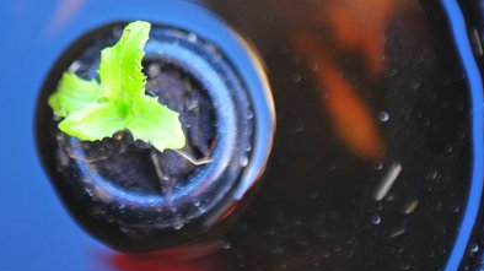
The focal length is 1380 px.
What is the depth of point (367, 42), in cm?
27.9
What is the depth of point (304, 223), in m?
0.274
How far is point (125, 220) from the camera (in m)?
0.272
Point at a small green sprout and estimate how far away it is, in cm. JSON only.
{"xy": [117, 98], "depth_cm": 26.0}
